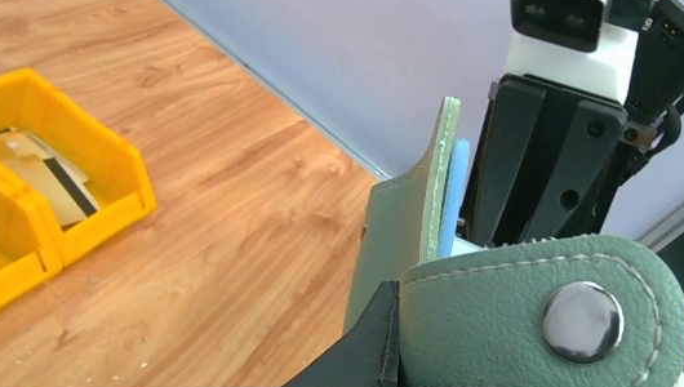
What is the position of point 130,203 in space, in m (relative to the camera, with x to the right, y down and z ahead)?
(-0.213, 0.011, 0.608)

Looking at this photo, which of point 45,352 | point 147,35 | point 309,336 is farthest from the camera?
point 147,35

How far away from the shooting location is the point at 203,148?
2.538ft

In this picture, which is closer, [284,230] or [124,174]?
[124,174]

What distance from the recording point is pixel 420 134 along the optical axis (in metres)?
0.949

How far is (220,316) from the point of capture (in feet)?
2.005

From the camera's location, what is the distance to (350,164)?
0.903 m

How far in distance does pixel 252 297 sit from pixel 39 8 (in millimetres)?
491

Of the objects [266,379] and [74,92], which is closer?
[266,379]

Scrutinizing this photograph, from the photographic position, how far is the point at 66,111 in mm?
614

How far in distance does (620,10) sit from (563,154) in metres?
0.065

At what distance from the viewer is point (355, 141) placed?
3.316 ft

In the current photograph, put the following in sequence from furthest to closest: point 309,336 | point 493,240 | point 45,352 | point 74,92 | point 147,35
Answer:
point 147,35 → point 74,92 → point 309,336 → point 45,352 → point 493,240

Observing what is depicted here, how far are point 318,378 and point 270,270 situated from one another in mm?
608

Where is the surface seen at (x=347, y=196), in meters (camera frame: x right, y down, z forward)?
(0.012, 0.006, 0.847)

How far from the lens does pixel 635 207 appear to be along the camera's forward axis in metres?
0.827

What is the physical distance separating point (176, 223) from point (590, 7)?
21.46 inches

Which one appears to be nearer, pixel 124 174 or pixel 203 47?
pixel 124 174

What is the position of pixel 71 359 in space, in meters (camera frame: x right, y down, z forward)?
(-0.235, 0.147, 0.519)

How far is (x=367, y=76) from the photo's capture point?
946mm

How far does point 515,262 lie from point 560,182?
0.181 meters

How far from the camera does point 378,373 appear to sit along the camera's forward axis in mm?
86

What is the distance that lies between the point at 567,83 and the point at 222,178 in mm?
560
